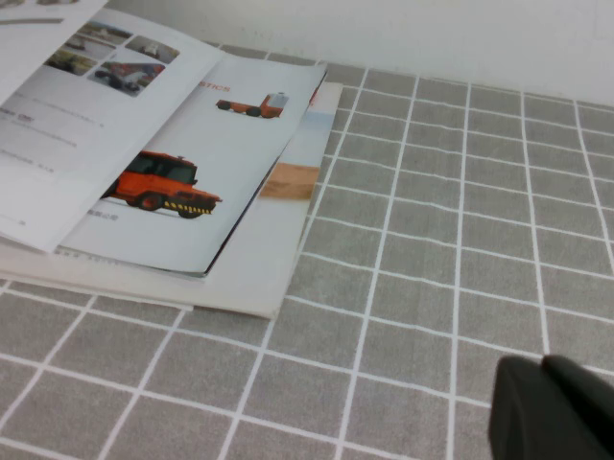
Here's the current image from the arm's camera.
The z-distance from the camera to the spot at (528, 153) is 465 millimeters.
The z-distance from the camera to the spot at (597, 364) is 313 millimeters.
The z-distance from the camera to the spot at (460, 414) is 282 millimeters.
